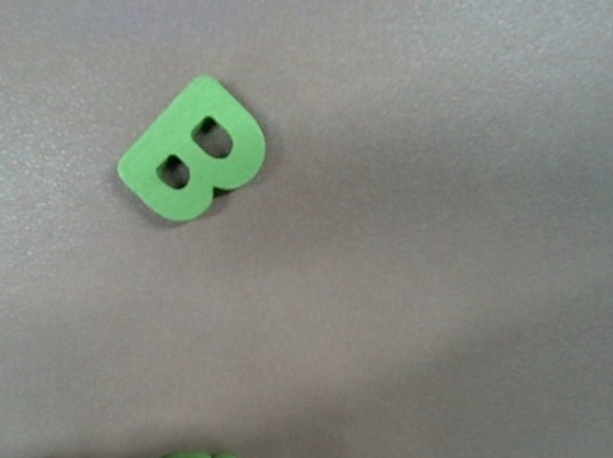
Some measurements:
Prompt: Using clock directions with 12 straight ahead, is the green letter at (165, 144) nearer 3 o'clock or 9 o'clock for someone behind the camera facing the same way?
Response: 9 o'clock.

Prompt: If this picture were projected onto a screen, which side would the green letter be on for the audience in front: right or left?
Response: Left.

